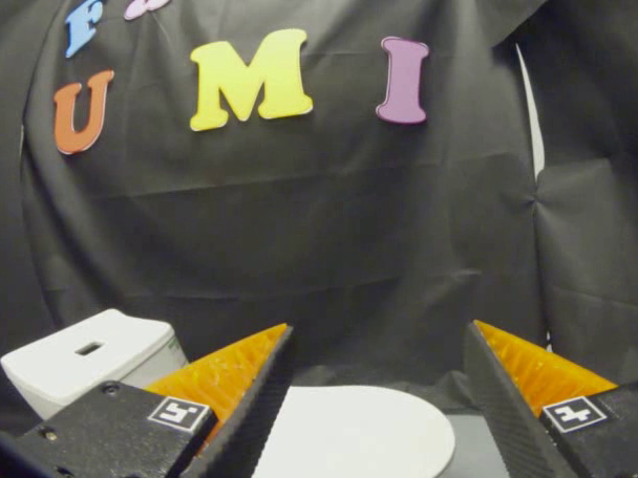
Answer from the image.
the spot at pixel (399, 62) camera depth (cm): 86.1
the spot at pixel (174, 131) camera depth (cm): 98.5
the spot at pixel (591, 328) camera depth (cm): 61.3
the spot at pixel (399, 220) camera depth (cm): 99.4
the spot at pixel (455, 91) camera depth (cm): 85.8
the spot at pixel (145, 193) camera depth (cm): 104.5
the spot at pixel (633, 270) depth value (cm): 46.9
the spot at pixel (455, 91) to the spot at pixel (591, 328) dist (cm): 87.1
